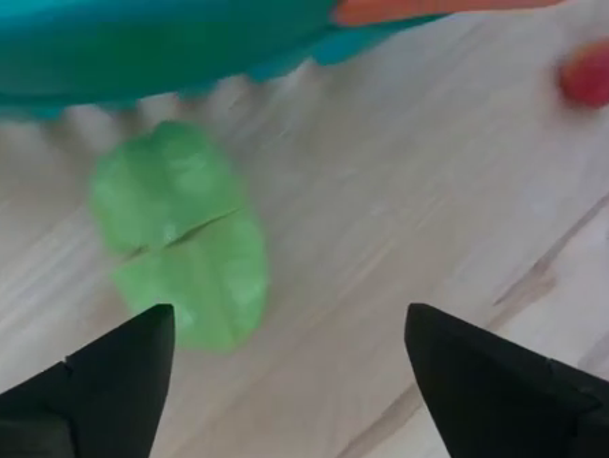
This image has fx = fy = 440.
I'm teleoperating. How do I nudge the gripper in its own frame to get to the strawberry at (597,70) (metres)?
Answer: right 0.127 m, up 0.063 m, forward 0.092 m
